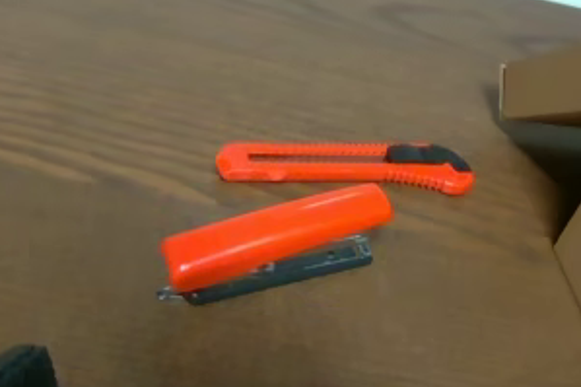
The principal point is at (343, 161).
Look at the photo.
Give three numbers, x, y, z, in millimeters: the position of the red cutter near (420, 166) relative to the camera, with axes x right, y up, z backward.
(43, -3, -361)
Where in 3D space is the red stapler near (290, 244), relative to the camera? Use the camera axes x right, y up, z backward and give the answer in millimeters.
(-24, -36, -272)
